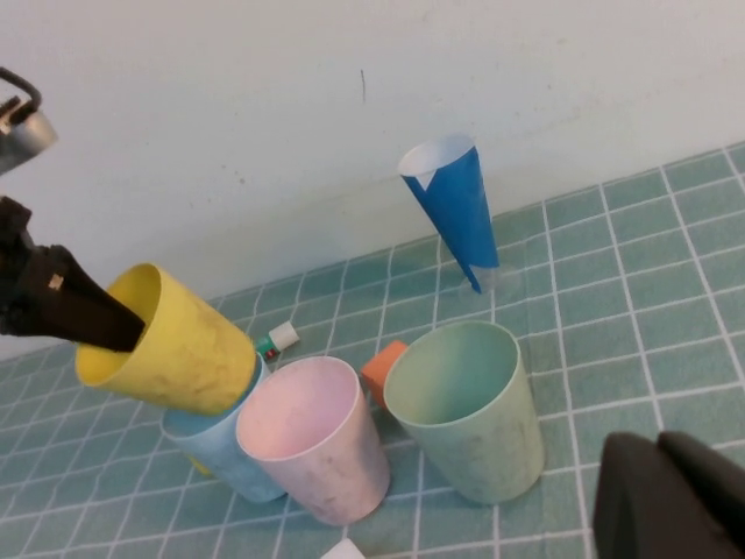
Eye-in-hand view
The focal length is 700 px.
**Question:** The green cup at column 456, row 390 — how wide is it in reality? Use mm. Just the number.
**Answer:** 69

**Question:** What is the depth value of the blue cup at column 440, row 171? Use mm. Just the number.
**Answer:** 464

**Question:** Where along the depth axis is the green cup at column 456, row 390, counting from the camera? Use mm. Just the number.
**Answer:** 415

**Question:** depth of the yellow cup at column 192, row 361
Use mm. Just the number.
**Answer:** 402

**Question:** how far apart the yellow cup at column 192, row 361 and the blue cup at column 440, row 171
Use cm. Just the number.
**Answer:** 20

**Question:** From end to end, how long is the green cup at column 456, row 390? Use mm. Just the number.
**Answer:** 98

